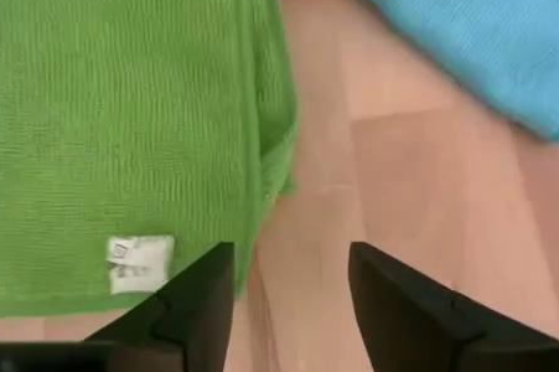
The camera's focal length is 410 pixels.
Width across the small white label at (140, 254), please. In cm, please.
2.1 centimetres
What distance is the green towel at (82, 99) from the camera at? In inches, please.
5.9 inches, roughly.
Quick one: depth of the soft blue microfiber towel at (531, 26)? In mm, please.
About 174 millimetres from the camera.
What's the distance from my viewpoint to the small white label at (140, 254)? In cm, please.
Approximately 15.2 centimetres.
